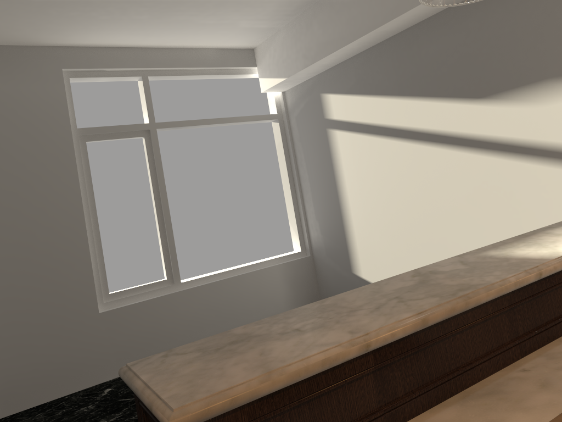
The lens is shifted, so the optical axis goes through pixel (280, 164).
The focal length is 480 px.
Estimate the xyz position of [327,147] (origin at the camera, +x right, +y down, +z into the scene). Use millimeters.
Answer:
(487, -182, 5024)

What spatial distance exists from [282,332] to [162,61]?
4.32 m

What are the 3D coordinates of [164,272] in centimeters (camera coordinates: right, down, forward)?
(-114, 105, 474)

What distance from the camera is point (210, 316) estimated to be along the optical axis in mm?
4795

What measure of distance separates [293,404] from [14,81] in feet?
13.8

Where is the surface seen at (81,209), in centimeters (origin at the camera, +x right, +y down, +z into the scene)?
(-177, 39, 430)

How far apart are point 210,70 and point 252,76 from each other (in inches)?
22.4

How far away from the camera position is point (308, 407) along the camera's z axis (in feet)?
2.69

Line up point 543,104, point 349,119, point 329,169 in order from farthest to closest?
point 329,169, point 349,119, point 543,104

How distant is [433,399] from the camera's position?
95 cm

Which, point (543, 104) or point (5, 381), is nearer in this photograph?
point (543, 104)

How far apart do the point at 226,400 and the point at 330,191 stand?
439 centimetres

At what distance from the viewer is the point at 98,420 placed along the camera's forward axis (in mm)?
3410

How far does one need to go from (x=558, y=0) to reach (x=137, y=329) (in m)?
4.16

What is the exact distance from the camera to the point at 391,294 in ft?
3.72

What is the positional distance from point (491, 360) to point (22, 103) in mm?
4207

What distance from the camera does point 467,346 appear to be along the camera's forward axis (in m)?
1.03

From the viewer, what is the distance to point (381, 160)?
4368mm

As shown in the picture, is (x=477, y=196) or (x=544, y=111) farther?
(x=477, y=196)

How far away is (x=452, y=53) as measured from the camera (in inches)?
141

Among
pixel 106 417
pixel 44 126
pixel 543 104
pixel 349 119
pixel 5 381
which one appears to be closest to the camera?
pixel 543 104

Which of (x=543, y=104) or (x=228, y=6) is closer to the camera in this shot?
(x=543, y=104)

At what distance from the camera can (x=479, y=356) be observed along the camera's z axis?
1042mm
